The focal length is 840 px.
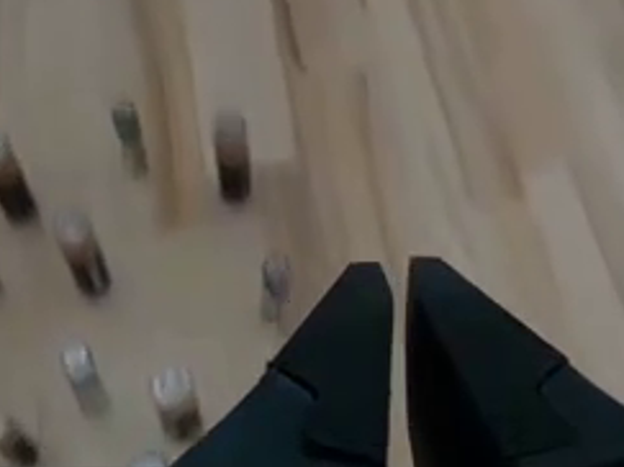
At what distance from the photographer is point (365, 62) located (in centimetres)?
38.6

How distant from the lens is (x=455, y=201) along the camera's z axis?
353mm

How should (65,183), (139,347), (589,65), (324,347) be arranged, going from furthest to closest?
(589,65) → (65,183) → (139,347) → (324,347)

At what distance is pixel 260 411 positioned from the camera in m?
0.07

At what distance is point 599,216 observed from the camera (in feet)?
1.16

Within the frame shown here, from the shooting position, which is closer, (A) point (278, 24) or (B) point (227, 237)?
(B) point (227, 237)

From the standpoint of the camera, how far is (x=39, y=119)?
36.3cm

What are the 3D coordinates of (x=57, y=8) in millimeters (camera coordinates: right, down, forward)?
(-123, -109, 393)

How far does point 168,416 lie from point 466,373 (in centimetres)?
20.6

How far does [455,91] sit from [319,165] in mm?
75

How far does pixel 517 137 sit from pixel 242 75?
0.13 m

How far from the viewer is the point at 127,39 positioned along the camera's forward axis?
15.18 inches

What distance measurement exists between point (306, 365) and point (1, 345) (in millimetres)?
267

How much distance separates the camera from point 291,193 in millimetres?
352

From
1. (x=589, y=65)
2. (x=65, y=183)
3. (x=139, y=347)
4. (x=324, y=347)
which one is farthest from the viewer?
(x=589, y=65)

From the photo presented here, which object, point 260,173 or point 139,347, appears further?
point 260,173

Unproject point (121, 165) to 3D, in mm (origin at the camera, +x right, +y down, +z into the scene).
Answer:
(-81, -29, 354)

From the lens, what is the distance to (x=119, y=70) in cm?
37.8

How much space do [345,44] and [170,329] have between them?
0.16 meters

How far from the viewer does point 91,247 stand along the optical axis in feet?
0.96

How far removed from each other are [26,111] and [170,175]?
0.241 feet

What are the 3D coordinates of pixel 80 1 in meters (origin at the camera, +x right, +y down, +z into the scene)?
(-0.113, -0.113, 0.396)

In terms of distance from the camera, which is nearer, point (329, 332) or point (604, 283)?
point (329, 332)
